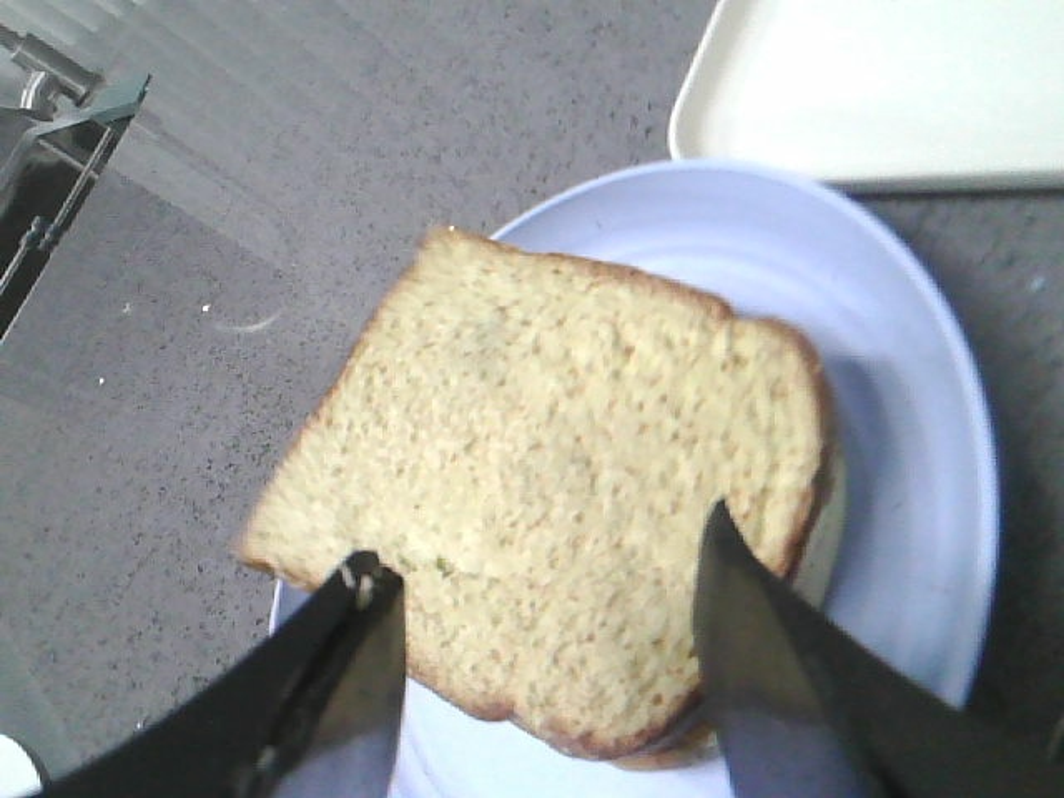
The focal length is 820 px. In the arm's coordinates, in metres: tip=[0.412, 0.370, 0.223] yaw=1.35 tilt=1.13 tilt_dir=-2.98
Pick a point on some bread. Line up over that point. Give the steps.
Bread: pixel (534, 428)
Spot straight below the gripper: (830, 731)
Error right in the image ≈ -0.037 m
Error up in the image ≈ 0.068 m
Image right, in the arm's axes = (cos(yaw), sin(yaw)) = (cos(1.35), sin(1.35)) = (0.219, 0.976)
Image up, in the arm's axes = (-sin(yaw), cos(yaw)) = (-0.976, 0.219)
Move = error right · image right + error up · image up = -0.037 · (0.219, 0.976) + 0.068 · (-0.976, 0.219) = (-0.074, -0.021) m
Goal = tip + move = (0.412, 0.370) + (-0.074, -0.021) = (0.338, 0.349) m
Length of the move = √((-0.074)² + (-0.021)²) = 0.077 m
Lined up before the move (within 0.02 m)? 0.077 ≥ 0.02, so no
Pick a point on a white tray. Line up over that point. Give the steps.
White tray: pixel (852, 92)
Spot straight below the gripper: (830, 731)
Error right in the image ≈ 0.052 m
Error up in the image ≈ 0.171 m
Image right, in the arm's axes = (cos(yaw), sin(yaw)) = (cos(1.35), sin(1.35)) = (0.219, 0.976)
Image up, in the arm's axes = (-sin(yaw), cos(yaw)) = (-0.976, 0.219)
Move = error right · image right + error up · image up = 0.052 · (0.219, 0.976) + 0.171 · (-0.976, 0.219) = (-0.156, 0.088) m
Goal = tip + move = (0.412, 0.370) + (-0.156, 0.088) = (0.256, 0.458) m
Length of the move = √((-0.156)² + 0.088²) = 0.179 m
Lined up before the move (within 0.02 m)? 0.179 ≥ 0.02, so no
